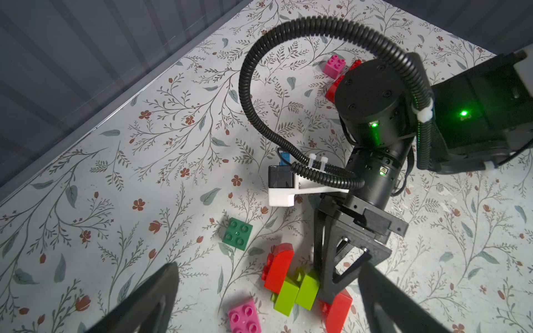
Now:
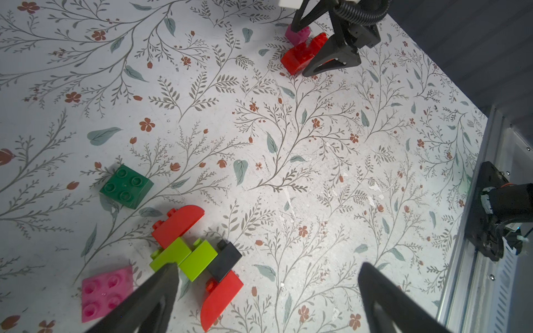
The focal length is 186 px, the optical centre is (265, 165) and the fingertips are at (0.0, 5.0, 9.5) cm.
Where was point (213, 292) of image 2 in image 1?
[330, 312]
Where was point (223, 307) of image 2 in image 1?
[342, 322]
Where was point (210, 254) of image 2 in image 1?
[313, 285]
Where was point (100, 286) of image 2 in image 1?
[241, 316]
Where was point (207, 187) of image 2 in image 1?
[292, 222]
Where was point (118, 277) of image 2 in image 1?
[251, 307]
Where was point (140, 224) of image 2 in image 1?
[251, 262]
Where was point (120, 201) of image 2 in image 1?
[236, 246]
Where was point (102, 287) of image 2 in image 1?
[242, 316]
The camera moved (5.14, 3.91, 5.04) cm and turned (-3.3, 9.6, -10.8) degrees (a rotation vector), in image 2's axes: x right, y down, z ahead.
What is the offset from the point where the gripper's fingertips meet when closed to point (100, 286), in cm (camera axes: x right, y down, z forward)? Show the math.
Match in image 1: (241, 316)
Lens distortion: small
Without the rotation = (241, 316) rotated by (3.3, -9.6, 10.8) degrees = (183, 296)
Disparity in x = 183 - 100 = 83 px
Pixels from centre = 183 - 265 = -82 px
Depth = (focal length * move right - pixels from centre * move ahead) / disparity = (186 * 5.14 - (-82) * 5.04) / 83 = (956.04 - (-413.28)) / 83 = 1369.32 / 83 = 16.5 cm
Right of the camera ≈ -14.7 cm
Down from the camera ≈ 10.1 cm
From the fingertips = (right, down, depth) - fingertips = (-14.7, 10.1, 16.5) - (0.0, 5.0, 9.5) = (-14.7, 5.1, 7.0) cm
Would closing now pinch that exact spot? no
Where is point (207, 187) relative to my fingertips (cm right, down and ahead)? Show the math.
Match in image 1: (292, 222)
Lens distortion: small
Without the rotation = (292, 222) rotated by (3.3, -9.6, 10.8) degrees = (251, 211)
Disparity in x = 251 - 207 = 44 px
Pixels from centre = 251 - 265 = -14 px
Depth = (focal length * move right - pixels from centre * move ahead) / disparity = (186 * 5.14 - (-14) * 5.04) / 44 = (956.04 - (-70.56)) / 44 = 1026.6 / 44 = 23.3 cm
Right of the camera ≈ -7.3 cm
Down from the camera ≈ 2.6 cm
From the fingertips = (right, down, depth) - fingertips = (-7.3, 2.6, 23.3) - (0.0, 5.0, 9.5) = (-7.3, -2.4, 13.8) cm
Would closing now pinch that exact spot? no
